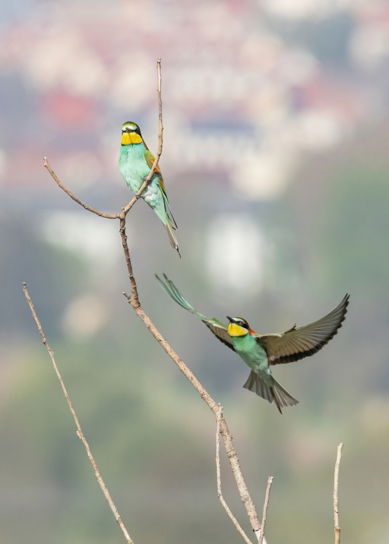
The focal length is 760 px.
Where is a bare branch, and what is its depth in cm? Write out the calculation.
Location: (158, 335)
Edges: (158, 58), (257, 538)
Span in pixels = sqrt((257 - 158)^2 + (538 - 58)^2) = 490 px
Physical span: about 84.0 cm
Distance = focal length * physical span / span in pixels = 760 * 84.0 / 490 = 130.3 cm
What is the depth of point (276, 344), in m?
1.526
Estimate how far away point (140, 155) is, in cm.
179.9
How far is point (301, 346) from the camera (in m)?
1.485
